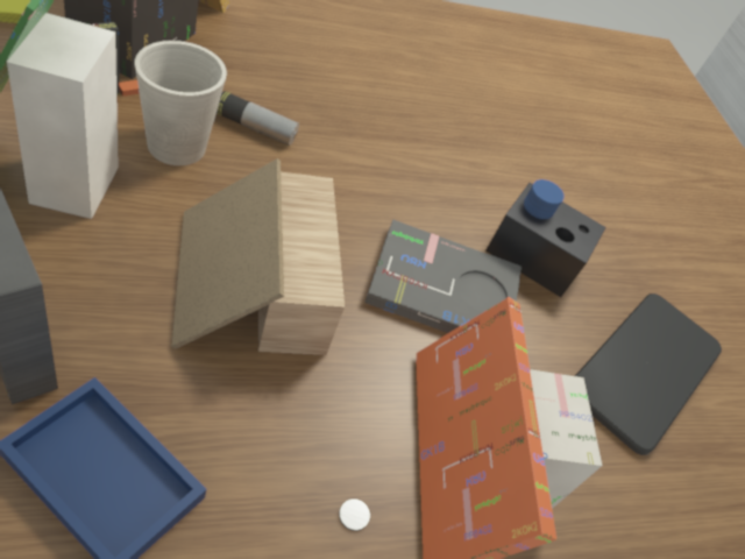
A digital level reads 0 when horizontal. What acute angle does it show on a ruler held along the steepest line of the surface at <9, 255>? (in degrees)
0
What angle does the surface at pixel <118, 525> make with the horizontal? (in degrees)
0
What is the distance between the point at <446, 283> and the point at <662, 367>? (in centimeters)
18
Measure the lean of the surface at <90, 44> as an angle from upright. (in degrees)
90
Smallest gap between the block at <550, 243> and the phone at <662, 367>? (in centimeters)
5
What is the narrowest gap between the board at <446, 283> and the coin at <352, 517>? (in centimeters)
15
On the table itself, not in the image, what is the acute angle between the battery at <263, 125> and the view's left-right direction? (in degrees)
20
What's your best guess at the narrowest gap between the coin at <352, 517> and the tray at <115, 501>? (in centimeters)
8
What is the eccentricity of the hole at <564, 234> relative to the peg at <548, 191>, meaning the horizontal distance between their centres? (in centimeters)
3
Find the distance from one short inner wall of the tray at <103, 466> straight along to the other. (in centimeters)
9
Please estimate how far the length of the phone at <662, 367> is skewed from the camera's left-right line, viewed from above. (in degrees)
47
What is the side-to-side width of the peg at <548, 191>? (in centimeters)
3
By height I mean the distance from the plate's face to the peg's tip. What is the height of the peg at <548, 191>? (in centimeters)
2
